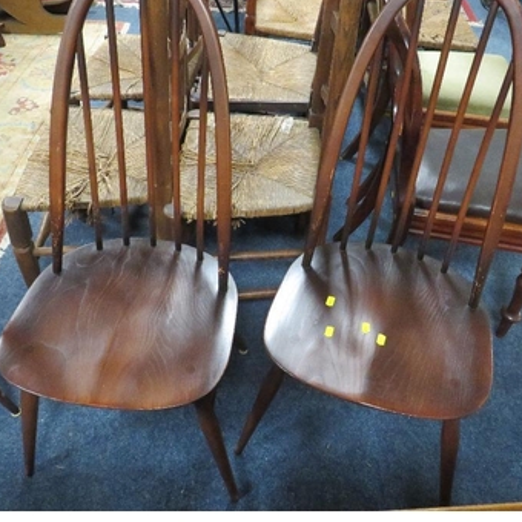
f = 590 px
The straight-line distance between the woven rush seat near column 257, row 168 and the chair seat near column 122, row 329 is 1.8 feet.
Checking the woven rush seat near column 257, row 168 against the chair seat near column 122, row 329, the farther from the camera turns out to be the woven rush seat.
